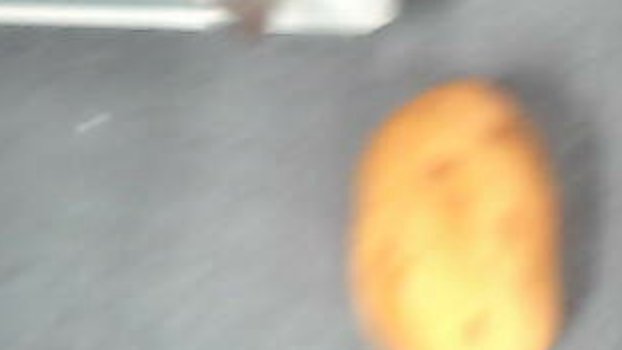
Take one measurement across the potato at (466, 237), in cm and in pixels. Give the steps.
Real span ≈ 6.4 cm
Edges: (350, 241), (560, 235)
Apparent span = sqrt((560 - 350)^2 + (241 - 235)^2) = 210 px
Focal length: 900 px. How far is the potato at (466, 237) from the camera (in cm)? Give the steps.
Depth = focal length * real span / apparent span = 900 * 6.4 / 210 = 27.4 cm
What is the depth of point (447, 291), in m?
0.259
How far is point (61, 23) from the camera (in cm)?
37.9
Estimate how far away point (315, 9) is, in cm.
29.1
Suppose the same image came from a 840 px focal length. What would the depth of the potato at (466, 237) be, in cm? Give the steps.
Depth = focal length * real span / apparent span = 840 * 6.4 / 210 = 25.6 cm
